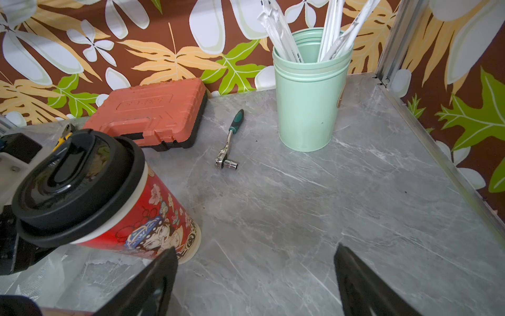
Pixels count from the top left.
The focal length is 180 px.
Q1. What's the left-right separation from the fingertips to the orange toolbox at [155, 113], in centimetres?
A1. Probably 21.5 cm to the left.

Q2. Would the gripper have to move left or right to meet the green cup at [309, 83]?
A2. Going by the photo, right.

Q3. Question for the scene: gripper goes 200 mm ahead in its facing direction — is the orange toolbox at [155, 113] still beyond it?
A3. yes

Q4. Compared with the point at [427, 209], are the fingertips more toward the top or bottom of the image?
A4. The fingertips are closer to the bottom edge than the point at [427, 209].

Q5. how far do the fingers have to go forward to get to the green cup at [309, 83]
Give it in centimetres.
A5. 18.8 cm along the approach axis.

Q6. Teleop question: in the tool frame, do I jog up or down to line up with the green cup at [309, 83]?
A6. Go up.

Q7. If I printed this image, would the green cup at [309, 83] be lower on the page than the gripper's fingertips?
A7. No.

